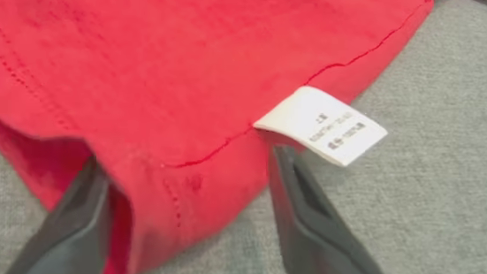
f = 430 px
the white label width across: 3cm
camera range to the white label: 13cm
